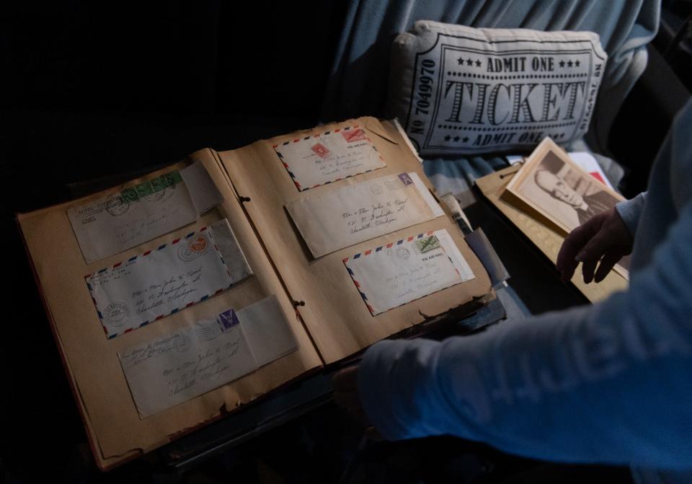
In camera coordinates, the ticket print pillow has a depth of 40 inches.
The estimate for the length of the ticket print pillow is 13 inches.
